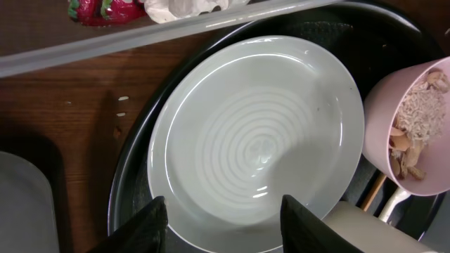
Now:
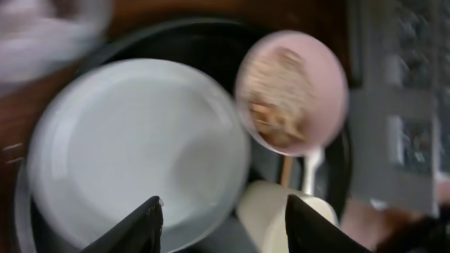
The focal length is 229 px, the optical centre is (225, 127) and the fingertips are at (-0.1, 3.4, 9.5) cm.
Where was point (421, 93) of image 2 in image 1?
out of view
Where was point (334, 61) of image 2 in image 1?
out of view
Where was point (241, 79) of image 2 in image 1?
[390, 94]
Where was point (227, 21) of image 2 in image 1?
[400, 18]
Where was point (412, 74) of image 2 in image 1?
out of view
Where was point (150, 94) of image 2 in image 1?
[279, 80]
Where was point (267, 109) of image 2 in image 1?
[398, 133]
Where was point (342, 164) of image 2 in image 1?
[427, 213]
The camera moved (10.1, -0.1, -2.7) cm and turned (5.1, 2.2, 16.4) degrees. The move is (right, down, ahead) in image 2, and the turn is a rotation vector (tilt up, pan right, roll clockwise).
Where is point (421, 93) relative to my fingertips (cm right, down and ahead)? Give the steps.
Same point in image 1: out of view, so can't triangulate
Depth ≈ 23.7 cm
Right of the camera ≈ 20.6 cm
Down from the camera ≈ -3.5 cm
Offset = (right, down, depth) − fingertips = (20.6, -3.5, 23.7) − (-0.1, 3.4, 9.5) = (20.7, -6.9, 14.2) cm
Between the fingers? no
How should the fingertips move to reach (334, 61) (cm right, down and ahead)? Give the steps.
Same point in image 1: out of view, so can't triangulate
Depth ≈ 23.6 cm
Right of the camera = (x − centre x) × depth ÷ focal length = (334 − 225) × 23.6 ÷ 229 = 11.2 cm
Down from the camera = (y − centre y) × depth ÷ focal length = (61 − 127) × 23.6 ÷ 229 = -6.8 cm
Offset = (right, down, depth) − fingertips = (11.2, -6.8, 23.6) − (-0.1, 3.4, 9.5) = (11.3, -10.2, 14.1) cm
Between the fingers? no
